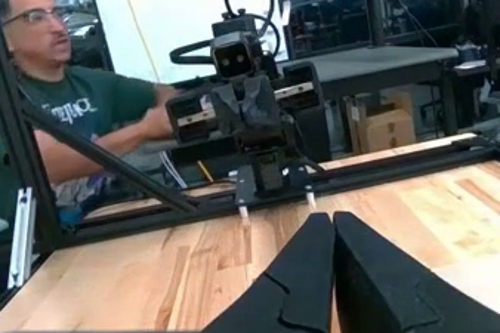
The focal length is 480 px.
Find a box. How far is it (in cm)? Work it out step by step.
Location: (380, 128)
Opposite edges: (349, 126), (412, 119)
Apparent size = √((412 - 349)² + (126 - 119)²) = 63 px
Real size ≈ 45.8 cm
Depth = focal length × real size / apparent size = 480 × 45.8 / 63 = 349.0 cm
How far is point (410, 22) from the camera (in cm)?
347.2
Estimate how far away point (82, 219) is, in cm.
81.0
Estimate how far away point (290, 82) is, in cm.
60.5
